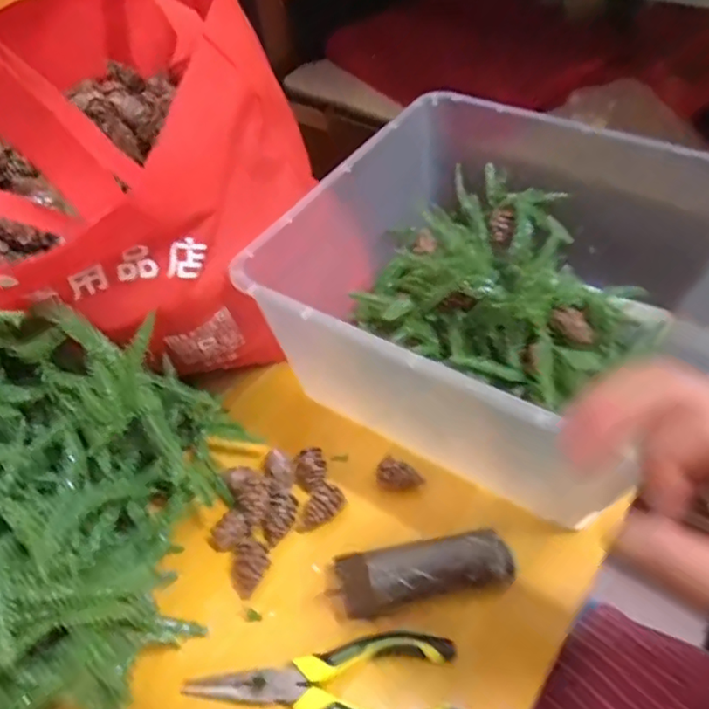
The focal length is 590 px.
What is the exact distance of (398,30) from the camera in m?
0.686

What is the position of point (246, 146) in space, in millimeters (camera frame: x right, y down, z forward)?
(-76, -146, 413)

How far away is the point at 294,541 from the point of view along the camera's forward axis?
0.412m

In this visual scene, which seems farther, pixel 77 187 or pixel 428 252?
pixel 428 252

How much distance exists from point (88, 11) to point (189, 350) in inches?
14.07

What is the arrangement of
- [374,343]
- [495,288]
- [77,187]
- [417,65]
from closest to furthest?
1. [77,187]
2. [374,343]
3. [495,288]
4. [417,65]

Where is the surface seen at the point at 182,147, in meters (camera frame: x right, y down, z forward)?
(-0.102, -0.123, 0.350)

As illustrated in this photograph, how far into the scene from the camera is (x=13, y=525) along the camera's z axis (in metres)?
0.306

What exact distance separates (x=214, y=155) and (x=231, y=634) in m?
0.309

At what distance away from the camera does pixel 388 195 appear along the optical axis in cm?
54.4

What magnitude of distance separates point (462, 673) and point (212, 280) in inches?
11.65

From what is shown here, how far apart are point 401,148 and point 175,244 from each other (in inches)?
9.80

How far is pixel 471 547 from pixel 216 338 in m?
0.230

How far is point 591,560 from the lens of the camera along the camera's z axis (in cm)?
41.1

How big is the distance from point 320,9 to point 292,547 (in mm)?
668

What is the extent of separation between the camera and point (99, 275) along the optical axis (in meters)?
0.355

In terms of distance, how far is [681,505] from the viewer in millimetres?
199

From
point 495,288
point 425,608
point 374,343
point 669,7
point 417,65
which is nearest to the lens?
point 374,343

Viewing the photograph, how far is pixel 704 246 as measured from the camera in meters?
0.612

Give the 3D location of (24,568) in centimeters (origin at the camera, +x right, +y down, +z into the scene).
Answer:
(-17.0, 11.0, 30.3)

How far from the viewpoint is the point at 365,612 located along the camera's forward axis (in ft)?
1.199

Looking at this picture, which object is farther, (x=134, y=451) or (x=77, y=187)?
(x=134, y=451)

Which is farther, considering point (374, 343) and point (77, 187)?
point (374, 343)
